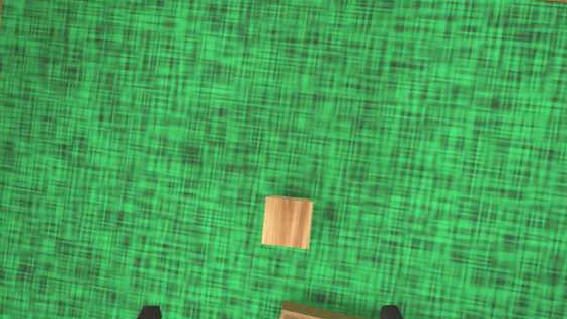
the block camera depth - 0.137 m
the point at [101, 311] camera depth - 0.171 m
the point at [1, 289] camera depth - 0.176 m
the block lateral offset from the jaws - 0.007 m right
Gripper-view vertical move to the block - up
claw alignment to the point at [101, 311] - 0.108 m left and 0.051 m down
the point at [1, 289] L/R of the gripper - left
